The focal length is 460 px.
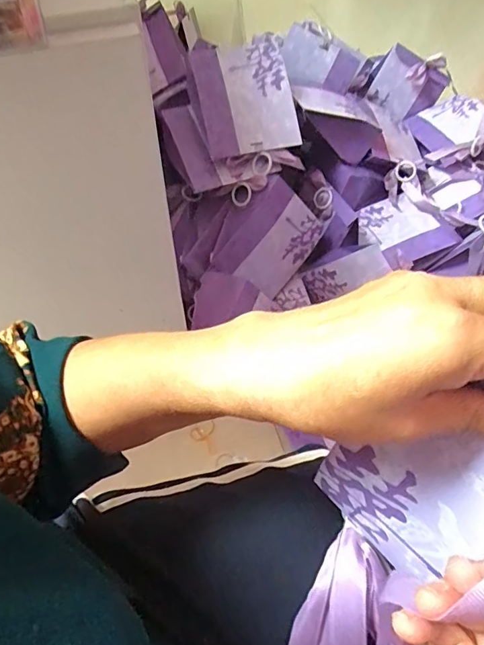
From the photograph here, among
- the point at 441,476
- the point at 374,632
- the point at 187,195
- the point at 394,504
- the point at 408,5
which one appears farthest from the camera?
the point at 408,5

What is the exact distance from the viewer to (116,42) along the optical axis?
26.9 centimetres

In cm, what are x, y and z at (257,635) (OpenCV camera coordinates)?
(1.0, 20.4, 30.2)

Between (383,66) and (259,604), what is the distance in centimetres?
75.9

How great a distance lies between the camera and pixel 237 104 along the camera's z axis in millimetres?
635

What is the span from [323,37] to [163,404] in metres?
0.681

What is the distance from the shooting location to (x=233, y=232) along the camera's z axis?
0.680 m

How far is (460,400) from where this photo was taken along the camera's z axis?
0.180 metres

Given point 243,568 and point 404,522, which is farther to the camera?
point 243,568

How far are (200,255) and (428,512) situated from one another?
52.8 cm

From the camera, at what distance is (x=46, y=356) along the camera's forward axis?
25.6 cm

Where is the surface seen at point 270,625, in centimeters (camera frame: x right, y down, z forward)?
(1.9, 19.8, 30.4)

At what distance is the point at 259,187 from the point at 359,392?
1.778 ft

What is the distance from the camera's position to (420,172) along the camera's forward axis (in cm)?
75.6

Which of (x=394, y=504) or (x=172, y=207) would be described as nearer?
(x=394, y=504)

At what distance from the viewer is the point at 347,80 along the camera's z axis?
0.729 meters

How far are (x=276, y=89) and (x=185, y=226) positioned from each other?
249 mm

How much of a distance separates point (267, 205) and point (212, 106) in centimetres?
16.2

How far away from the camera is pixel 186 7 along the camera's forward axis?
878 millimetres

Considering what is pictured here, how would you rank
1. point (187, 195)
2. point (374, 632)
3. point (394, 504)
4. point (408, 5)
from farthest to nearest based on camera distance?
point (408, 5) → point (187, 195) → point (374, 632) → point (394, 504)

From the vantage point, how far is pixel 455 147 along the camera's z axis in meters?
0.714

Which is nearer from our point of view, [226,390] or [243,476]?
[226,390]

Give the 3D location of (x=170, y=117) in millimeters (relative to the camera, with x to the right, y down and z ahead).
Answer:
(-110, -315, 710)
